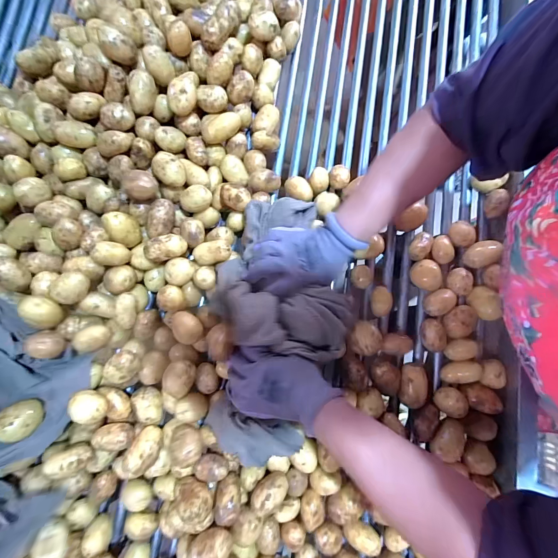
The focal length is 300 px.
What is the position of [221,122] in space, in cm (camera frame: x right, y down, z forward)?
(-8.5, -23.3, 44.8)

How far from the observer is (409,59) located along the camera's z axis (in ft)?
2.56

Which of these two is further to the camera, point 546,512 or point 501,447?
point 501,447

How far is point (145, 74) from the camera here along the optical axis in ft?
1.37

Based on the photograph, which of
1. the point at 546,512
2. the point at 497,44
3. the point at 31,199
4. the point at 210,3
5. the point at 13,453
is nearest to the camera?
the point at 546,512

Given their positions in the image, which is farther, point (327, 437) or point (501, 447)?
point (501, 447)

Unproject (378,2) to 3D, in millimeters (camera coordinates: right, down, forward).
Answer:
(223, -621, 677)

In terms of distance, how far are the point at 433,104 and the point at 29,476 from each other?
66.4cm

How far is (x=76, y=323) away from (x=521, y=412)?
0.60 meters

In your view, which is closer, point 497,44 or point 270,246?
point 497,44

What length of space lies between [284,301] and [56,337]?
0.28 m

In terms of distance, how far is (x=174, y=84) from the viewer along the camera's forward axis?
1.402 feet

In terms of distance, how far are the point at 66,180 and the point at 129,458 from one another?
0.38 m

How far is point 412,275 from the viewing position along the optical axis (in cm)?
44.7

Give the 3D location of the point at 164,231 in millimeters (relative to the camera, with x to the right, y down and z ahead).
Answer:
(-161, -66, 423)

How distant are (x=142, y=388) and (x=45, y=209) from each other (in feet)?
0.89

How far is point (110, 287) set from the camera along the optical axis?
406mm

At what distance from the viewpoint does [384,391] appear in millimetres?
412

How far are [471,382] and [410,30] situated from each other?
0.81 meters

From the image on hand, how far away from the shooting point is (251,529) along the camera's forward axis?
36.1cm

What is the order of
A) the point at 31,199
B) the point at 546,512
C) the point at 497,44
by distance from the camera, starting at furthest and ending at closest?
the point at 31,199 > the point at 497,44 > the point at 546,512

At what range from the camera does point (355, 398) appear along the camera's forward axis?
407 mm

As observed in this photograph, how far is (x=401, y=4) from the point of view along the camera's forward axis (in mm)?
688
